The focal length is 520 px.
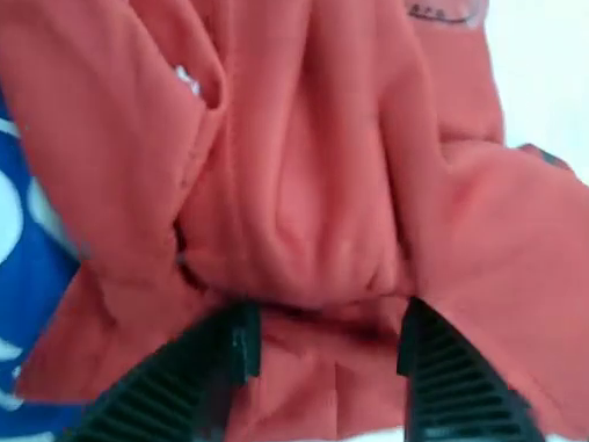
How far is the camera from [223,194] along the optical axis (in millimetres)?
120

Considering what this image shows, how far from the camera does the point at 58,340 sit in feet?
0.505

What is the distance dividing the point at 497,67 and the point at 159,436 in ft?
0.422

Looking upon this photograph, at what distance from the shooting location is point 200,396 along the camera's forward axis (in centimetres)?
9.7

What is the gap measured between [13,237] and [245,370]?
0.080m

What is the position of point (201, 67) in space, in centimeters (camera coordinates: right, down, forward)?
(-2.0, -3.3, 11.5)

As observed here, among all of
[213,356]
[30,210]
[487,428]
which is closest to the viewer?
[487,428]

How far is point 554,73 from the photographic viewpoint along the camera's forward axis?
149 mm

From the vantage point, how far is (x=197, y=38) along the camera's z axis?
11.4cm

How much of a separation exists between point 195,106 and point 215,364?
0.055 meters

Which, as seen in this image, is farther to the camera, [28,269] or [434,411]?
[28,269]

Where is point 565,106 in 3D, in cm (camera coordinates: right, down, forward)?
(7.6, -3.2, 15.0)

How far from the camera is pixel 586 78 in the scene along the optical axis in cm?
14.8

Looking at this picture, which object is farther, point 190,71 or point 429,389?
point 190,71

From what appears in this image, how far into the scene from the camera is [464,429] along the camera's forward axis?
0.279 feet

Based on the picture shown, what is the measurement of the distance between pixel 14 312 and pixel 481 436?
13.3cm

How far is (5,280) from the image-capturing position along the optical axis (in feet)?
0.494

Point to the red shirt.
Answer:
(307, 137)
